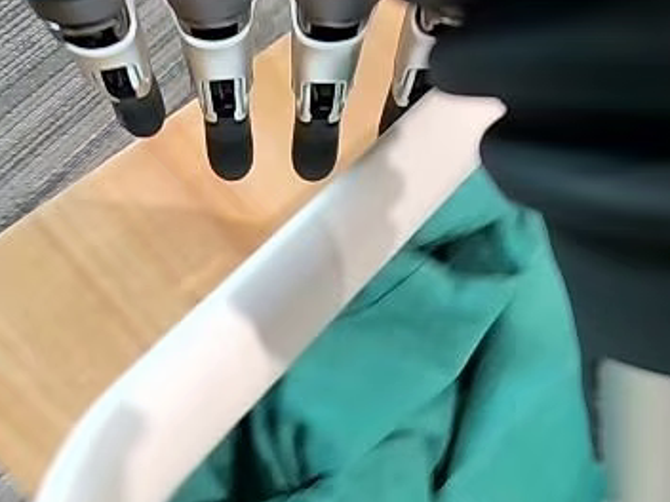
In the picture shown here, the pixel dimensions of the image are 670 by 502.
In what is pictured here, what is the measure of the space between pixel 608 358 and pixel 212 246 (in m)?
0.15

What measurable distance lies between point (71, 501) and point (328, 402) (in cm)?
9.8

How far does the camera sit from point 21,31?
0.72 metres

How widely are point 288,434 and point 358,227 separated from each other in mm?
84

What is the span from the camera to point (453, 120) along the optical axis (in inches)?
5.07

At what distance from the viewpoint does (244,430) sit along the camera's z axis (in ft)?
0.56

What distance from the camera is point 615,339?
0.06 meters

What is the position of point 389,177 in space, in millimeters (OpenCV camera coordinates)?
(11, -14, 122)

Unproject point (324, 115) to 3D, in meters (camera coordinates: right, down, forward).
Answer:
(-0.003, -0.032, 0.144)

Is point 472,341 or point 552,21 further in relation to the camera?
point 472,341

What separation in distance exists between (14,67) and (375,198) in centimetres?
74.0

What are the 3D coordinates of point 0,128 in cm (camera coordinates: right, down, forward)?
(-39.2, -14.4, 68.4)

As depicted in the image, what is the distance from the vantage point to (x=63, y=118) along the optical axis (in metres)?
0.71

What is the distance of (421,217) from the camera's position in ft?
0.41

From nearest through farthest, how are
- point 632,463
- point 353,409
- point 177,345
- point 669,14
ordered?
1. point 669,14
2. point 632,463
3. point 177,345
4. point 353,409

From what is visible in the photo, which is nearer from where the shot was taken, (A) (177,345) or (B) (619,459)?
(B) (619,459)

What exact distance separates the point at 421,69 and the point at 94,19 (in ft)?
0.20

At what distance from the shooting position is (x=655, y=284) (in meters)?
0.06

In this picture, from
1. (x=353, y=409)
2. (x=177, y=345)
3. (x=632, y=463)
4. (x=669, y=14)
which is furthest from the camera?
(x=353, y=409)

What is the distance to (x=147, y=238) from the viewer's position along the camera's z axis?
199 mm

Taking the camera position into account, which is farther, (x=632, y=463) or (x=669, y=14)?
(x=632, y=463)

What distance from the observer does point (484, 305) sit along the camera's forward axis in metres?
0.19

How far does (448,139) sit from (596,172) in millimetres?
76
